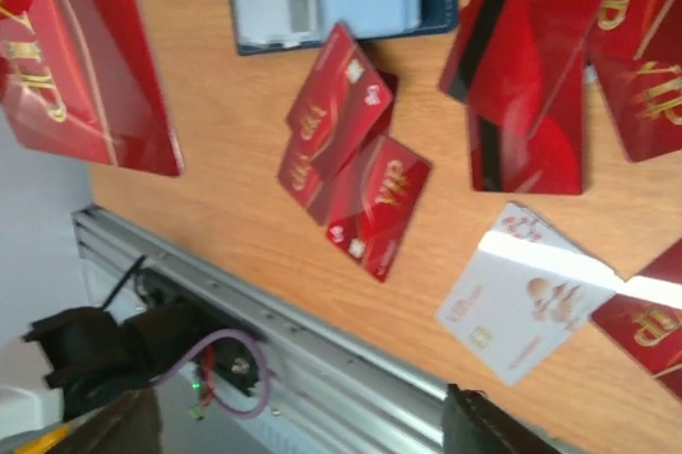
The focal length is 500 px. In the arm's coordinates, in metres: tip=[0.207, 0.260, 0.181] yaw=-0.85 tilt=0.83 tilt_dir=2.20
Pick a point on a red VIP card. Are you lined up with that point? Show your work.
Red VIP card: pixel (379, 188)
Spot straight below the gripper: (617, 214)
Gap right in the picture ≈ -0.122 m
Gap up in the picture ≈ -0.014 m (measured parallel to the ground, though from here the point appears above the landing spot)
Picture right, in the arm's axes = (cos(yaw), sin(yaw)) = (cos(-0.85), sin(-0.85)) = (0.660, -0.751)
Picture up, in the arm's axes = (-sin(yaw), cos(yaw)) = (0.751, 0.660)
Move = gap right · picture right + gap up · picture up = -0.122 · (0.660, -0.751) + (-0.014) · (0.751, 0.660) = (-0.091, 0.082) m
New position = tip + move = (0.207, 0.260) + (-0.091, 0.082) = (0.116, 0.342) m
Distance to move = √((-0.091)² + 0.082²) = 0.122 m
Lined up (within 0.02 m)? 0.122 ≥ 0.02, so no
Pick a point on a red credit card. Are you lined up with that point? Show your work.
Red credit card: pixel (654, 98)
Spot straight below the gripper: (617, 214)
Gap right in the picture ≈ 0.003 m
Gap up in the picture ≈ 0.046 m
Picture right, in the arm's axes = (cos(yaw), sin(yaw)) = (cos(-0.85), sin(-0.85)) = (0.660, -0.751)
Picture up, in the arm's axes = (-sin(yaw), cos(yaw)) = (0.751, 0.660)
Move = gap right · picture right + gap up · picture up = 0.003 · (0.660, -0.751) + 0.046 · (0.751, 0.660) = (0.037, 0.028) m
New position = tip + move = (0.207, 0.260) + (0.037, 0.028) = (0.244, 0.288) m
Distance to move = √(0.037² + 0.028²) = 0.046 m
Lined up (within 0.02 m)? 0.046 ≥ 0.02, so no
